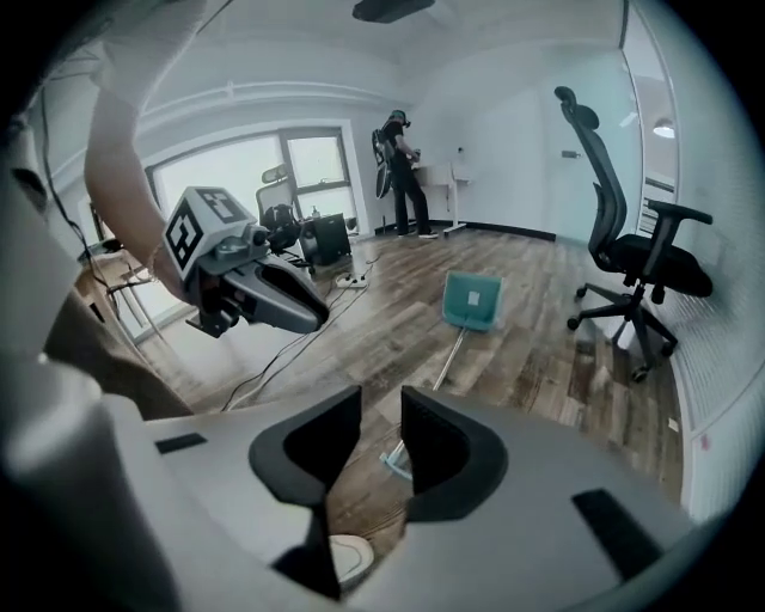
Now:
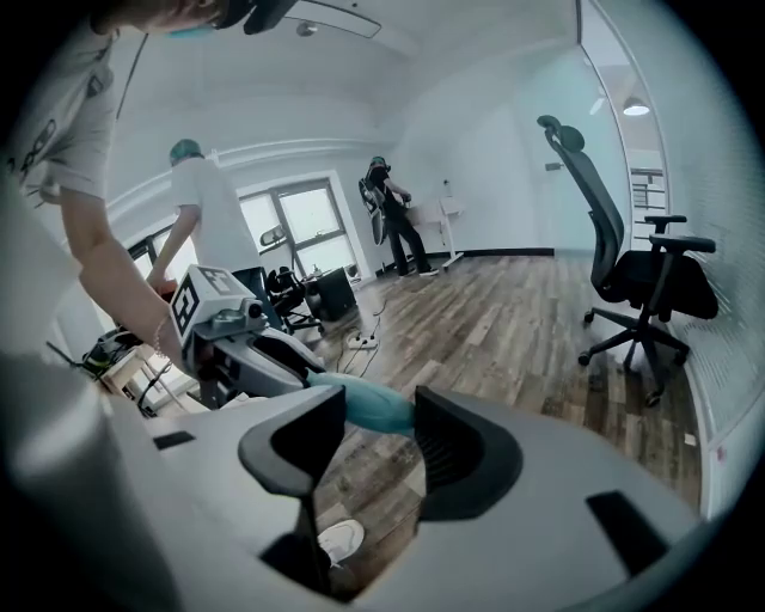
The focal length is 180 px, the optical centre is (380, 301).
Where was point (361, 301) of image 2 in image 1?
[356, 253]
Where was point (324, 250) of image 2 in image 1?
[325, 198]
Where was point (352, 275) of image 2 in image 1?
[350, 228]
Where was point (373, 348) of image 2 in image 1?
[362, 288]
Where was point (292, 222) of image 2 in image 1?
[296, 166]
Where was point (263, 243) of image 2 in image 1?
[264, 180]
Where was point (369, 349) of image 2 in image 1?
[358, 288]
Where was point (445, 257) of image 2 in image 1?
[447, 225]
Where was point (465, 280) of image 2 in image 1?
[463, 245]
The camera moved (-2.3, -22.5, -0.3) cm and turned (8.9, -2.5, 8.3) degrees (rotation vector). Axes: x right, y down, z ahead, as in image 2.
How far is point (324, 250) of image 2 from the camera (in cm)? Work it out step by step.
In image 1: (325, 198)
Lens distortion: too large to triangulate
Depth by eye: about 277.6 cm
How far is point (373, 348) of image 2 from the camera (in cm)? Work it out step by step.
In image 1: (362, 288)
Lens distortion: small
Without the rotation = (362, 288) rotated by (-8.9, 2.5, -8.3) degrees = (370, 318)
Parallax in y = 318 - 348 = -30 px
Pixels from centre = 318 - 301 = 17 px
Depth = (focal length * move down - pixels from centre * move ahead) / parallax = (180 * (-22.5) - 17 * (-0.3)) / (-30) = (-4050 - (-5.1)) / (-30) = -4044.9 / (-30) = 134.8 cm
